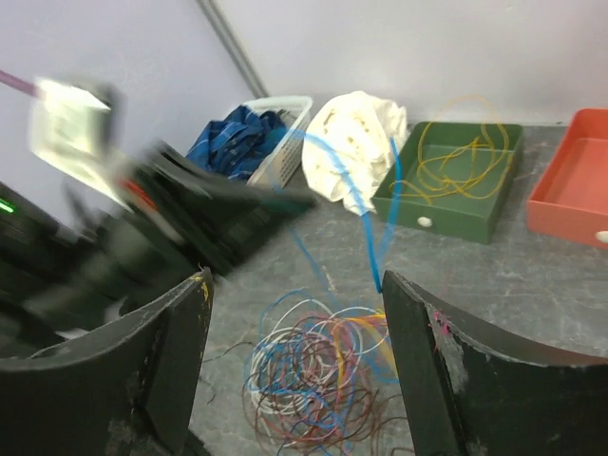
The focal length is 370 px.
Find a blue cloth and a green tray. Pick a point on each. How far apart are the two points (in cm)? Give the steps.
Blue cloth: at (231, 147), depth ≈ 70.4 cm
Green tray: at (457, 216), depth ≈ 53.0 cm
Difference in the image plane ≈ 38.1 cm
Depth difference = 70.4 − 53.0 = 17.4 cm
Distance = √(difference in the image plane² + depth difference²) = √(38.1² + 17.4²) = 41.9 cm
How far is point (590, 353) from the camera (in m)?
0.417
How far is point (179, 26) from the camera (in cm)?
81.8
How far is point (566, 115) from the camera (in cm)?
62.9
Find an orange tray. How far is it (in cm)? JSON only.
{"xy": [577, 195], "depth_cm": 53.1}
